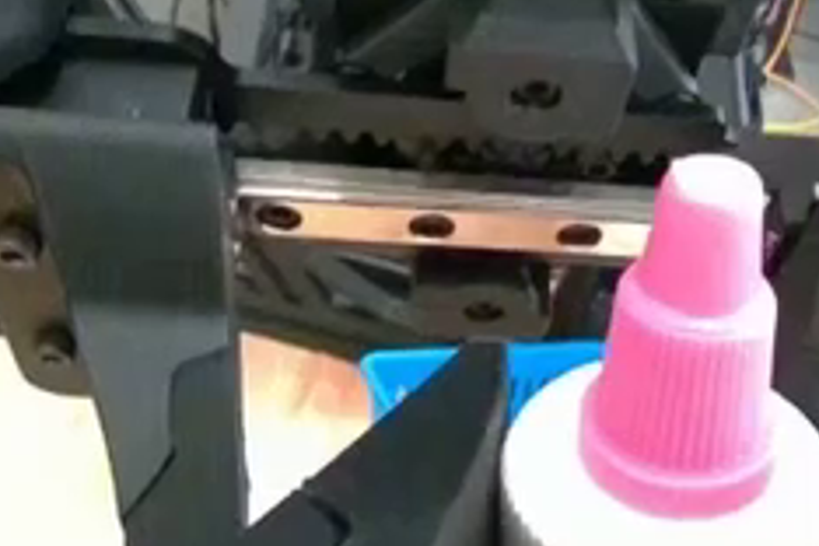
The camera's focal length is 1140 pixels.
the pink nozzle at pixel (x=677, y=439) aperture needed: 1.1 centimeters
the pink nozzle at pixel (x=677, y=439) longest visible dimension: 2.5 centimeters
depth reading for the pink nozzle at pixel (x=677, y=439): 8.0 centimeters
